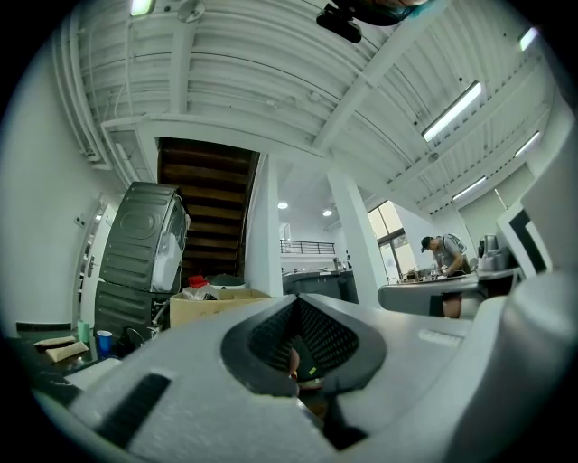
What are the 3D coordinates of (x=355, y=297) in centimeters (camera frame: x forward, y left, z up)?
(138.2, -71.1, -76.4)

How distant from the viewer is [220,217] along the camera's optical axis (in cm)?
182.4

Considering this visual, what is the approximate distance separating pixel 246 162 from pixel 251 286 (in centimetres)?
152.9

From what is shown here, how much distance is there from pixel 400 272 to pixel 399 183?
4.78m

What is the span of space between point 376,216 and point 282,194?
4.69 meters

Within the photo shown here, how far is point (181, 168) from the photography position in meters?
1.36

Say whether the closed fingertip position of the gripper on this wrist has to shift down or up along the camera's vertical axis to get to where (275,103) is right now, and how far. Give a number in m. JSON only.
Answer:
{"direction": "up", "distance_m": 1.352}

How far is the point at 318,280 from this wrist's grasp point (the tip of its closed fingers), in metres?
1.15

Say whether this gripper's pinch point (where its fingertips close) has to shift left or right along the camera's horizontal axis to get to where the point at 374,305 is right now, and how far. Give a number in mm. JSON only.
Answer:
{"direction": "right", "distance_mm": 691}

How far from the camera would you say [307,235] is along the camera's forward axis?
720.2cm

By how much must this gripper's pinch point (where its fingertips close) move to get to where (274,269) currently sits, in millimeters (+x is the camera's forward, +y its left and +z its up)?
(838, 140, -233)

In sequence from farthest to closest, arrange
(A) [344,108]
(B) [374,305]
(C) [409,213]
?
(C) [409,213]
(A) [344,108]
(B) [374,305]

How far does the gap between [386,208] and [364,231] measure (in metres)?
5.99

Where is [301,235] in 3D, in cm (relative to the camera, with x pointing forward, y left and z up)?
(706.7, -44.5, -29.6)

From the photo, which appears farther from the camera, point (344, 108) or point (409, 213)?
point (409, 213)

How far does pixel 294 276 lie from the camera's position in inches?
44.27

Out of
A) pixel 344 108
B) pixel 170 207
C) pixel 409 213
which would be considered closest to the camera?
pixel 170 207

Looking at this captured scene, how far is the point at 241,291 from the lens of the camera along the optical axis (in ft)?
3.51

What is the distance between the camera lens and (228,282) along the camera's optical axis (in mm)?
1358

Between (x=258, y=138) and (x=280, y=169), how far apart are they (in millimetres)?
3501

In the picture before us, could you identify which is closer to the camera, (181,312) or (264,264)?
(181,312)

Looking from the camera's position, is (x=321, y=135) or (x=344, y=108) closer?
(x=344, y=108)

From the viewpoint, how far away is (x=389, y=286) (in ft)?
0.43

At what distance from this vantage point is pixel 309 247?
23.140ft

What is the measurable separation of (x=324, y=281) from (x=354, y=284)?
51.7 cm

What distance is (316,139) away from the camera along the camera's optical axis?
1.52m

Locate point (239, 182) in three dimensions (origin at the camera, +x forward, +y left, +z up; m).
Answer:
(1.667, 0.691, 0.624)
